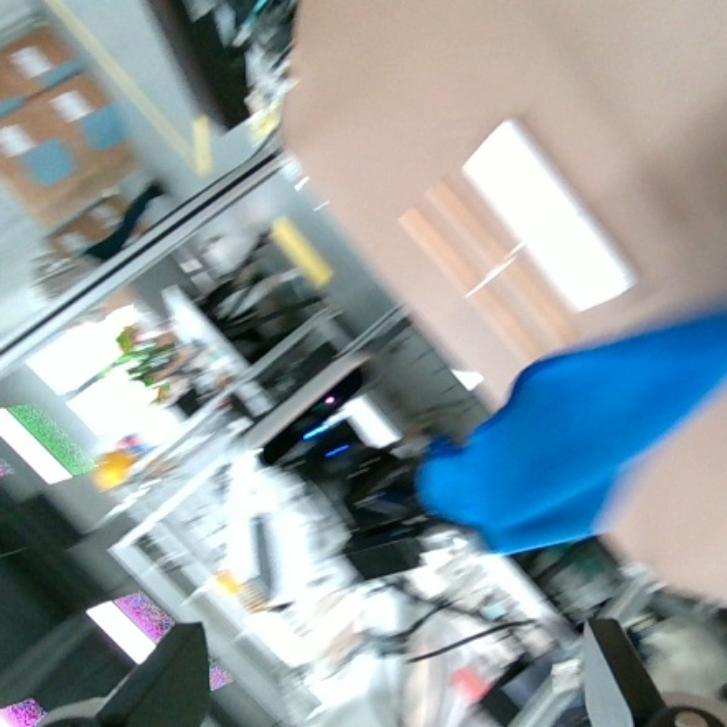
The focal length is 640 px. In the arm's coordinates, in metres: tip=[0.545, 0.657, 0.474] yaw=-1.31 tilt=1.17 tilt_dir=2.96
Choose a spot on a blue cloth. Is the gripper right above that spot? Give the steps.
Blue cloth: at (531, 477)
Spot straight below the gripper: right of the image
Gap right in the image ≈ -0.033 m
Gap up in the image ≈ -0.210 m
Image right, in the arm's axes = (cos(yaw), sin(yaw)) = (cos(-1.31), sin(-1.31)) = (0.258, -0.966)
Image up, in the arm's axes = (-sin(yaw), cos(yaw)) = (0.966, 0.258)
Move = gap right × image right + gap up × image up = -0.033 × (0.258, -0.966) + (-0.210) × (0.966, 0.258) = (-0.211, -0.022) m
Target = tip + move = (0.545, 0.657) + (-0.211, -0.022) = (0.334, 0.635) m
Distance to move = √((-0.211)² + (-0.022)²) = 0.212 m
Lined up (within 0.02 m)? 0.212 ≥ 0.02, so no
